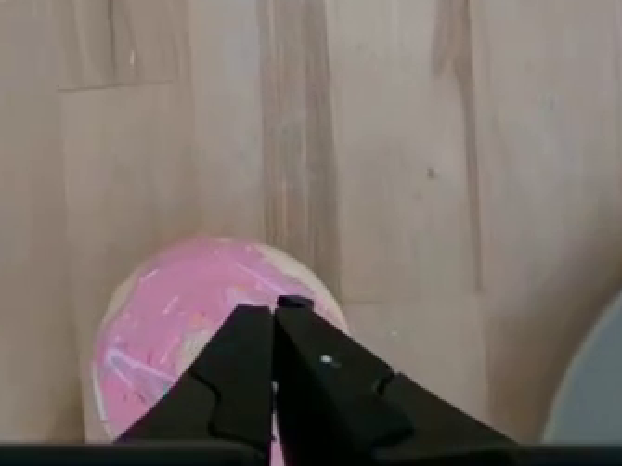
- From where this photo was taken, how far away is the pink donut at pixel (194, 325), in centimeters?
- 19.6 cm
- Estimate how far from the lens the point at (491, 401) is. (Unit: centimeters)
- 22.9 cm
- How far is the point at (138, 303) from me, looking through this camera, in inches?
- 7.9 in
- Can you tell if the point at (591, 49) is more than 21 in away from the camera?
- no
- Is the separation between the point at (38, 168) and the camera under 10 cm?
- no
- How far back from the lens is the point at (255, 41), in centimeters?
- 21.6 cm
